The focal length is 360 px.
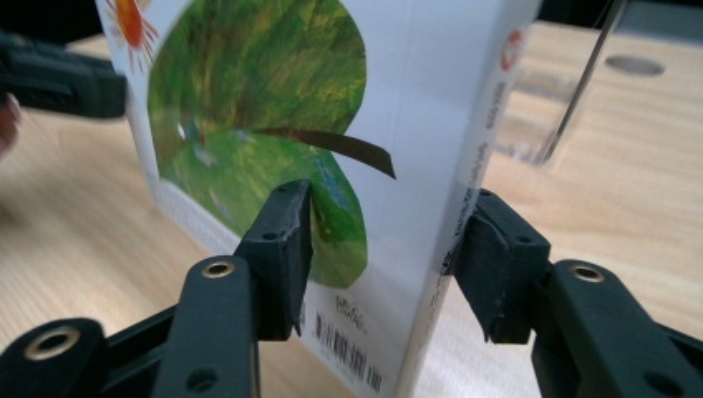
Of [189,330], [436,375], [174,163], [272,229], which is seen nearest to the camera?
[189,330]

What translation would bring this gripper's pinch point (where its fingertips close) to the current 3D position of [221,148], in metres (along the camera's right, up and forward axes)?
(-0.058, 0.026, 0.025)

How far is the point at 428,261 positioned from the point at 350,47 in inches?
1.86

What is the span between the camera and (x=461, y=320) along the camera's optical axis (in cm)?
15.6

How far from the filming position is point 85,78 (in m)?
0.16

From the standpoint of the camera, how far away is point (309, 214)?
3.79 inches

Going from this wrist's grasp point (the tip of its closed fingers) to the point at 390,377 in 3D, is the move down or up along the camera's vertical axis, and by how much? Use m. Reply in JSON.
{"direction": "down", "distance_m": 0.042}

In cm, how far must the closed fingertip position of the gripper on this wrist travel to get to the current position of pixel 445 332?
7.2

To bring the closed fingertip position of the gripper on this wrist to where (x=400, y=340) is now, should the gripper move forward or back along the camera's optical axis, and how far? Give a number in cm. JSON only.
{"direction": "back", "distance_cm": 2.3}

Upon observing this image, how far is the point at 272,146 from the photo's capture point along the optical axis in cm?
10.3

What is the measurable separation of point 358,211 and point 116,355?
54 mm

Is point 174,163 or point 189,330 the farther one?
point 174,163

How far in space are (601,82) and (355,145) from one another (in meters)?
0.34

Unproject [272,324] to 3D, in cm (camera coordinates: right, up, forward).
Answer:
(-1.6, -2.6, 7.3)

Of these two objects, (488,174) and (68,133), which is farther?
(68,133)

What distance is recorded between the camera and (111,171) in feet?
0.79

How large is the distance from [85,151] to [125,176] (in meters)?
0.05

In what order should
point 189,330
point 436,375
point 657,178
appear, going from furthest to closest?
point 657,178, point 436,375, point 189,330

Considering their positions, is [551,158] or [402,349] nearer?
[402,349]

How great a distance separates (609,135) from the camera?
260mm

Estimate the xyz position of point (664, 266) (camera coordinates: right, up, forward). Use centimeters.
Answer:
(15.4, -3.3, 17.6)

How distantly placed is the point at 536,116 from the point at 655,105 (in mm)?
103

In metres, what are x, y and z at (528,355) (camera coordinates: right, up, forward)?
(0.072, -0.064, 0.145)

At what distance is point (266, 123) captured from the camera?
0.10 m

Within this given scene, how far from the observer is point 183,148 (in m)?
0.17

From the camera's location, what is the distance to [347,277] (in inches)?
3.77

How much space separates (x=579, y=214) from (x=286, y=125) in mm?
184
